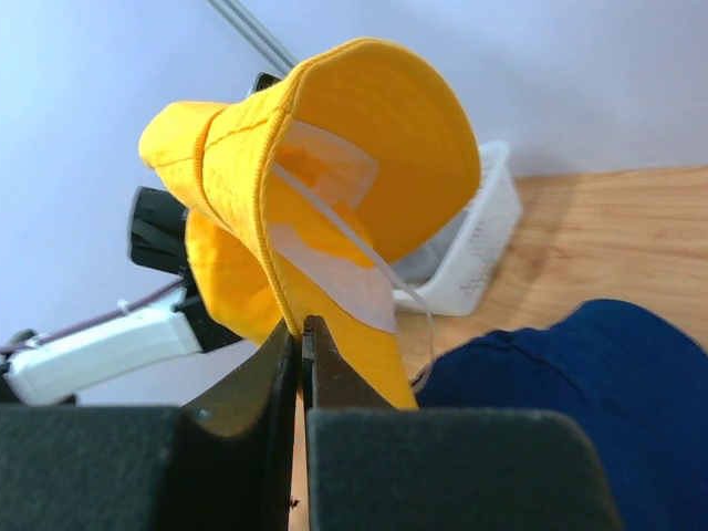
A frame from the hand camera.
Is the camera closer to point column 524, row 247 than to point column 76, row 110?
yes

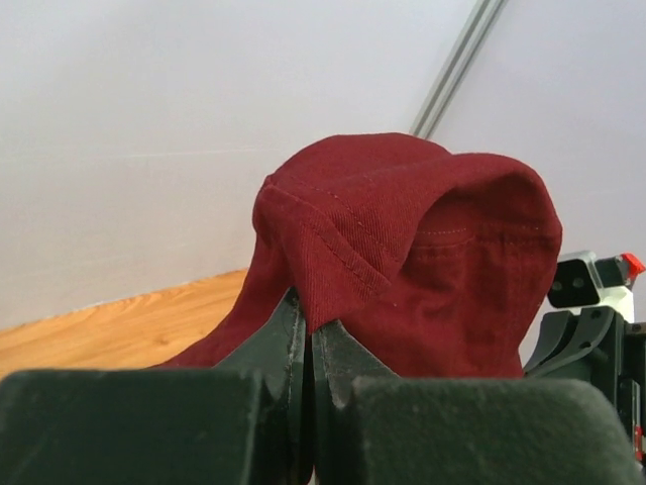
Is the camera closer to point column 9, row 107 than to point column 45, row 302?
yes

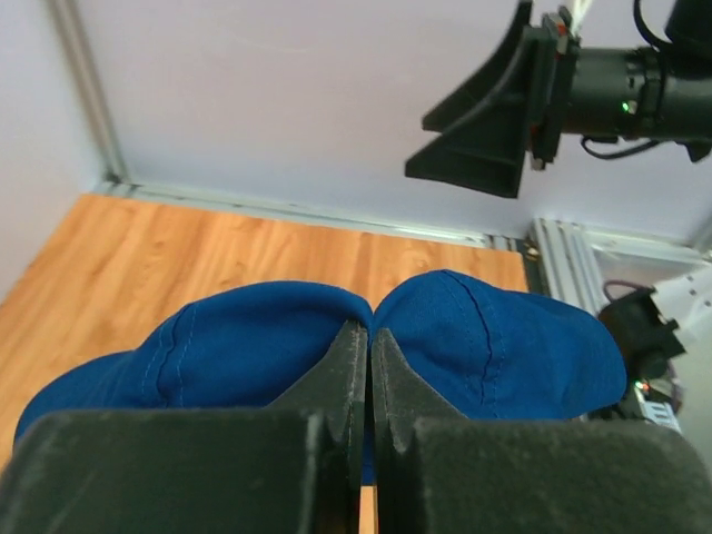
Is the camera closer to point column 645, row 452 than to point column 234, row 178?
yes

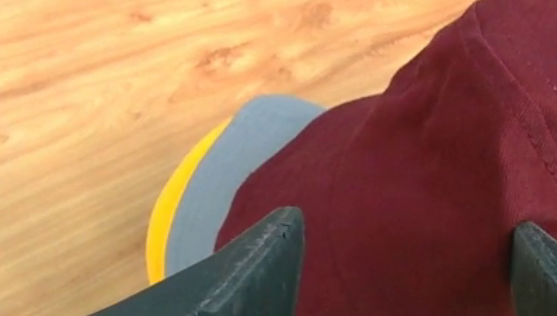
Is the camera closer to point column 267, row 219 than to point column 94, row 84?
yes

